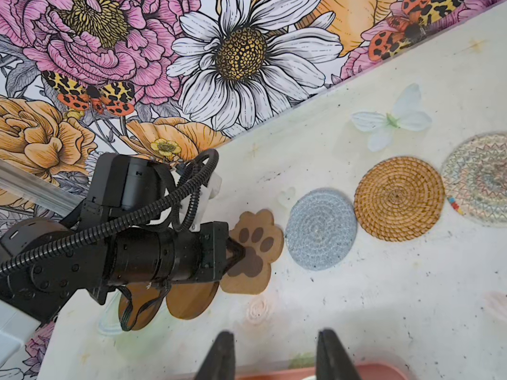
### Determine the axial distance between the fingertips and the rattan coaster located at (501, 176). I need it in centimetres. Roughly is fine.
24 centimetres

### What's the fingertip-to-target distance if the target is the scuffed brown disc located at (399, 196)? I need it in centimetres. Roughly is fine.
34 centimetres

### Left or right: where is the rattan coaster located at (501, 176) relative to the jaws?
right

